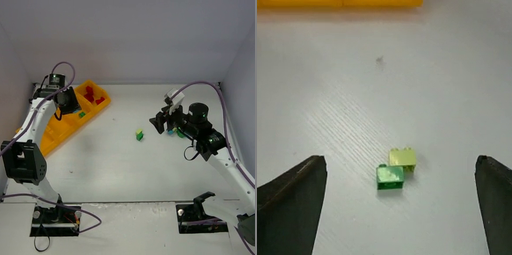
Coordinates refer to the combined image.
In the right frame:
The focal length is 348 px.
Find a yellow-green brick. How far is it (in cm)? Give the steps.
Pixel: (402, 158)
Opposite edges: (388, 160), (415, 160)
Apparent size = 415 - 388 = 27 px
Physical size ≈ 3.2 cm
Distance from the camera = focal length * physical size / apparent size = 348 * 3.2 / 27 = 41.2 cm
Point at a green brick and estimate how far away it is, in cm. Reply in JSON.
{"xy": [389, 177], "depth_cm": 39.8}
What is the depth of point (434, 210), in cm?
41.5
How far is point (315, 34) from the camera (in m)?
0.521
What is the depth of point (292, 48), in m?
0.508
